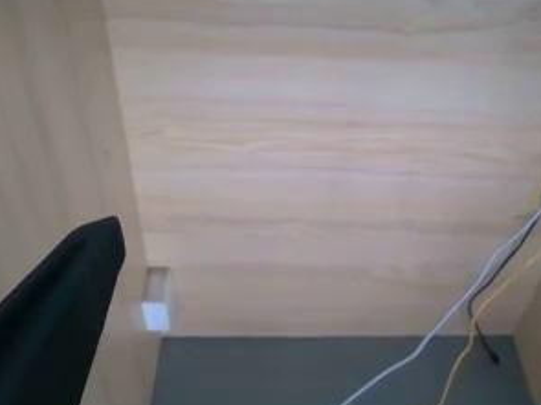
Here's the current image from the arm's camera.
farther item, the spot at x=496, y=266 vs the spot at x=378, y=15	the spot at x=496, y=266
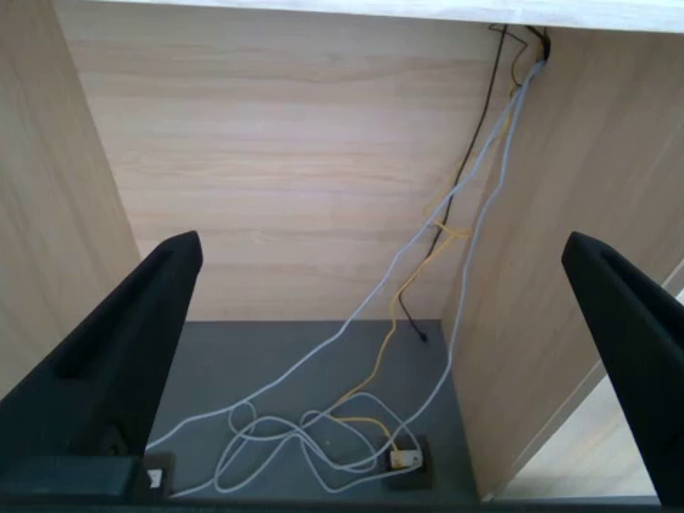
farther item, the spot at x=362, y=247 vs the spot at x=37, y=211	the spot at x=362, y=247
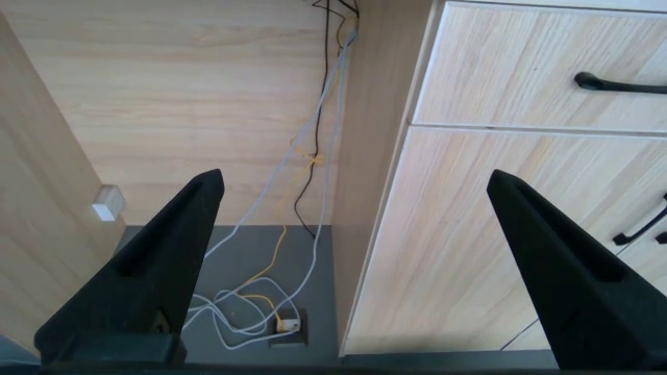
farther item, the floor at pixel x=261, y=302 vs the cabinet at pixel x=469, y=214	the floor
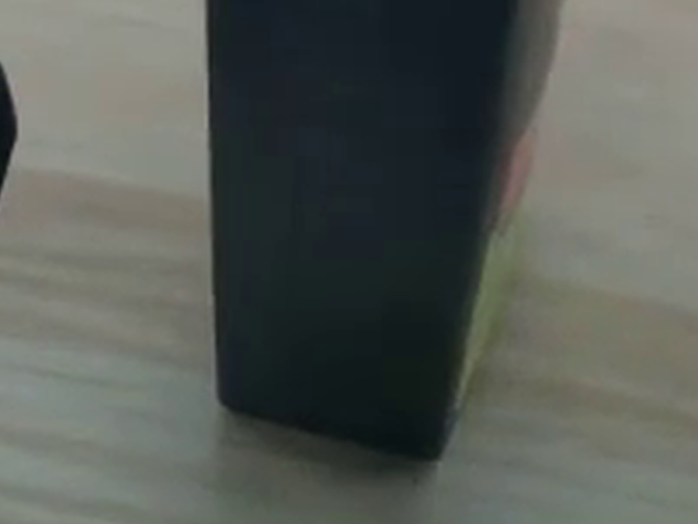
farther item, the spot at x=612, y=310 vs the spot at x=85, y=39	the spot at x=85, y=39
